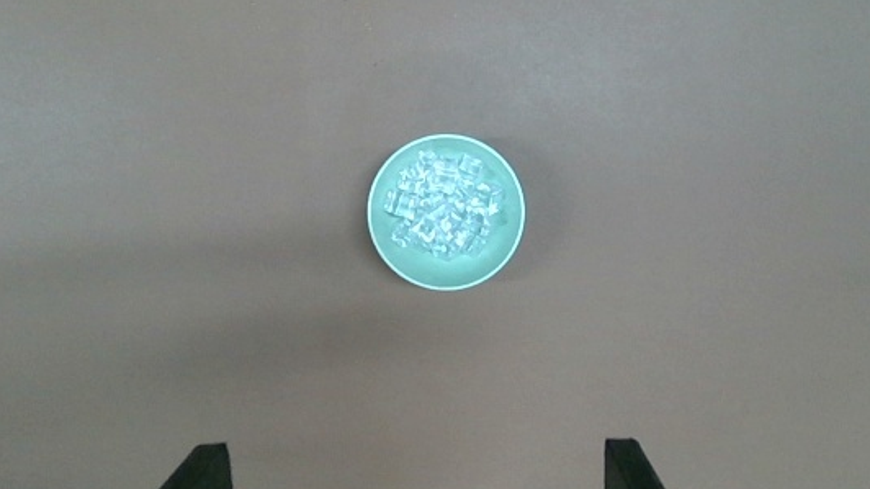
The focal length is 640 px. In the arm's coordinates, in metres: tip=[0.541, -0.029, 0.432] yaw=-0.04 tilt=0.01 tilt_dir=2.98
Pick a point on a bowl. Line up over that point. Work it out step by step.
Bowl: at (378, 219)
Where the gripper would land: (446, 235)
Offset right in the picture ≈ -0.060 m
Offset up in the picture ≈ 0.016 m
Picture right, in the arm's axes = (cos(yaw), sin(yaw)) = (cos(-0.04), sin(-0.04)) = (0.999, -0.040)
Picture up, in the arm's axes = (-sin(yaw), cos(yaw)) = (0.040, 0.999)
Move = offset right * picture right + offset up * picture up = -0.060 * (0.999, -0.040) + 0.016 * (0.040, 0.999) = (-0.059, 0.018) m
New position = tip + move = (0.541, -0.029) + (-0.059, 0.018) = (0.482, -0.011) m
Length of the move = sqrt((-0.059)^2 + 0.018^2) = 0.062 m
Lined up before the move (within 0.02 m)? 0.062 >= 0.02, so no
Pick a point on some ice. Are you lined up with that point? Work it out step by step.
Ice: at (443, 206)
Where the gripper would land: (446, 235)
Offset right in the picture ≈ -0.002 m
Offset up in the picture ≈ 0.026 m
Picture right, in the arm's axes = (cos(yaw), sin(yaw)) = (cos(-0.04), sin(-0.04)) = (0.999, -0.040)
Picture up, in the arm's axes = (-sin(yaw), cos(yaw)) = (0.040, 0.999)
Move = offset right * picture right + offset up * picture up = -0.002 * (0.999, -0.040) + 0.026 * (0.040, 0.999) = (-0.001, 0.026) m
New position = tip + move = (0.541, -0.029) + (-0.001, 0.026) = (0.540, -0.003) m
Length of the move = sqrt((-0.001)^2 + 0.026^2) = 0.026 m
Lined up (within 0.02 m)? 0.026 >= 0.02, so no
